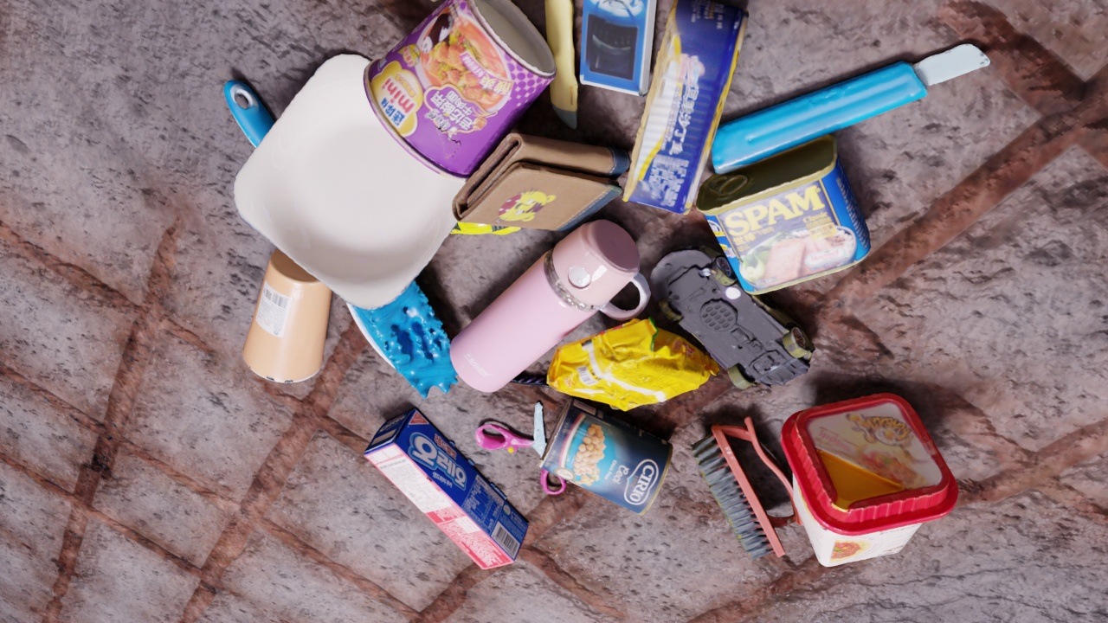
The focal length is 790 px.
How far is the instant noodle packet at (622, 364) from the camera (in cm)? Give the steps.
Opposite edges: (546, 381), (719, 369)
True span across the line of sight: about 14.7 cm
Apparent span = sqrt((719 - 546)^2 + (381 - 369)^2) = 173 px
Distance = focal length * true span / apparent span = 790 * 14.7 / 173 = 67.1 cm
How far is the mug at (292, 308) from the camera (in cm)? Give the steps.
Opposite edges: (303, 269), (271, 381)
True span across the line of sight: about 11.3 cm
Apparent span = sqrt((303 - 271)^2 + (381 - 269)^2) = 116 px
Distance = focal length * true span / apparent span = 790 * 11.3 / 116 = 77.0 cm
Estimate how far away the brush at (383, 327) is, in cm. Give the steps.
Opposite edges: (235, 79), (444, 392)
True span across the line of sight: about 33.2 cm
Apparent span = sqrt((444 - 235)^2 + (392 - 79)^2) = 376 px
Distance = focal length * true span / apparent span = 790 * 33.2 / 376 = 69.8 cm
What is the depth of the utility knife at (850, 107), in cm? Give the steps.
Opposite edges: (711, 153), (982, 52)
True span across the line of sight: about 19.4 cm
Apparent span = sqrt((982 - 711)^2 + (153 - 52)^2) = 289 px
Distance = focal length * true span / apparent span = 790 * 19.4 / 289 = 53.0 cm
